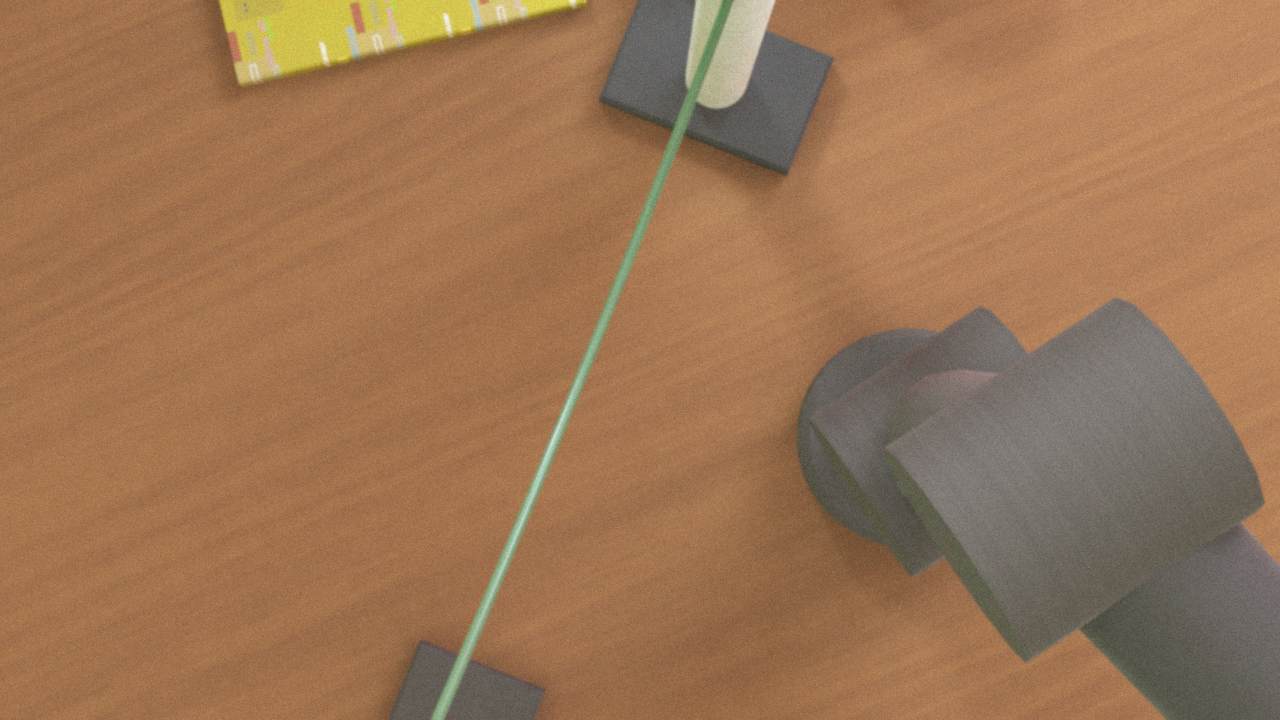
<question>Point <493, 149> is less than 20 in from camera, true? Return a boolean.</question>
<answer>false</answer>
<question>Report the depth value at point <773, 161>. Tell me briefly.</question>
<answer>42.6 in or so.</answer>
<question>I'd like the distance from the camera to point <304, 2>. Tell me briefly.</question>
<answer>I'd estimate 42.8 in.</answer>
